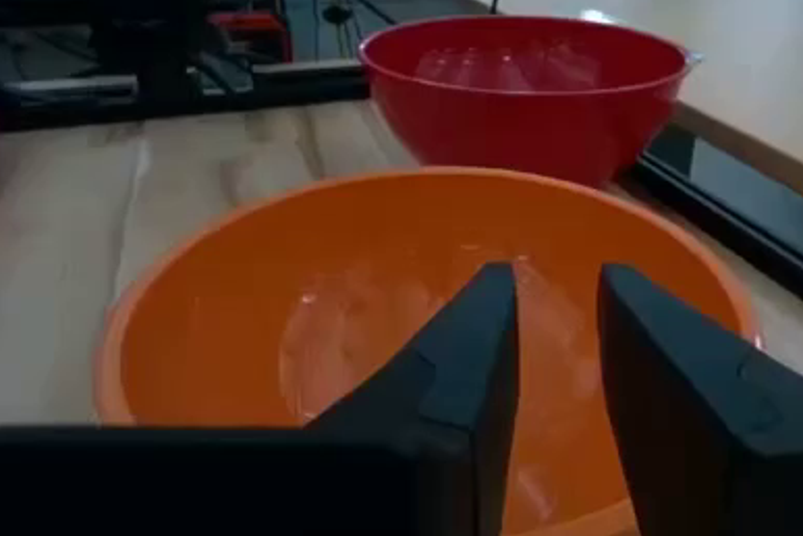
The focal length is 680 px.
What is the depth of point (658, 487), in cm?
8.1
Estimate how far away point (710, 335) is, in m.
0.079
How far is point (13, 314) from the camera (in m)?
0.381
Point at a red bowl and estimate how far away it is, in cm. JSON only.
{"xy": [488, 65], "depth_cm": 63.8}
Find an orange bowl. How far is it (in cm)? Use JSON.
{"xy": [262, 320], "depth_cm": 28.8}
